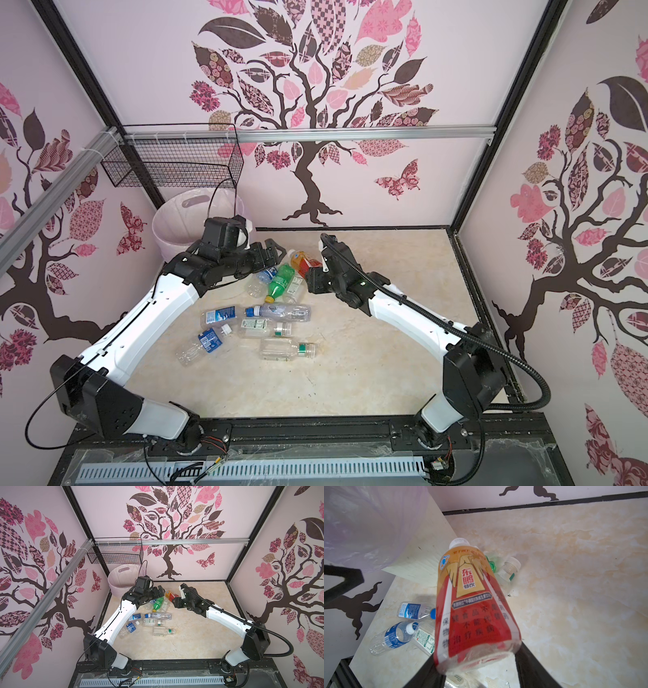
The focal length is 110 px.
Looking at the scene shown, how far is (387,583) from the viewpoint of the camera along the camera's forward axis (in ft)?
1.874

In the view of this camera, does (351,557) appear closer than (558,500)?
Yes

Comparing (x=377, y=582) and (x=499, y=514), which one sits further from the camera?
(x=377, y=582)

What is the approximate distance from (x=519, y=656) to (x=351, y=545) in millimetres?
278

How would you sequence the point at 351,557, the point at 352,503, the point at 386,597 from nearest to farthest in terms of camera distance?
1. the point at 352,503
2. the point at 351,557
3. the point at 386,597

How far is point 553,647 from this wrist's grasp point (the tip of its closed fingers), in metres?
0.218

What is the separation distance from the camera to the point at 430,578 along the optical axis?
1.163ft

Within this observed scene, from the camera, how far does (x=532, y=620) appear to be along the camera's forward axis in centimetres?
26.3

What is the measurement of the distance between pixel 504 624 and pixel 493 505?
1.674 ft

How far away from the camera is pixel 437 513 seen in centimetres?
30.0

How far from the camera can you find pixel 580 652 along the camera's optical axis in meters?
0.216

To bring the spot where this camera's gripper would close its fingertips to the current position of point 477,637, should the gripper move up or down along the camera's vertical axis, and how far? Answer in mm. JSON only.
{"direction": "up", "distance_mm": 22}

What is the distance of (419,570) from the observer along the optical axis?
0.310 meters

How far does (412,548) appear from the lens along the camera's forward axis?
10.17 inches

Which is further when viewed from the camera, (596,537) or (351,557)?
(596,537)

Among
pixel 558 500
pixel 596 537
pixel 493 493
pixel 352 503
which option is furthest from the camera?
pixel 493 493

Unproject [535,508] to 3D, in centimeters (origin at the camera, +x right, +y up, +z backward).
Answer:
(18.0, 22.3, -36.9)

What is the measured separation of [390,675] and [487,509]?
0.648 metres

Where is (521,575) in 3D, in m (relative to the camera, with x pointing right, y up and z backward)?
(0.111, 0.018, -0.311)

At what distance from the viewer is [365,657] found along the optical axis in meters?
0.426

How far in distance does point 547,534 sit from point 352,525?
16.32 inches

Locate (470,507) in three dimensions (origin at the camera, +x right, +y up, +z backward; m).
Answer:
(-0.050, 0.314, -0.512)

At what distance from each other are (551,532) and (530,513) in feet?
0.340

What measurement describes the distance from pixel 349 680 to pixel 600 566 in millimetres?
852

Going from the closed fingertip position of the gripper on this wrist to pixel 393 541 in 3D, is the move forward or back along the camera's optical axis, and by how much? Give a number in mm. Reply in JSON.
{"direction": "forward", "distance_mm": 107}

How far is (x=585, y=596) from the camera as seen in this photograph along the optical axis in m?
0.242

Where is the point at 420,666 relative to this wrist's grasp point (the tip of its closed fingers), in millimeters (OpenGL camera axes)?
(-175, -181, -236)
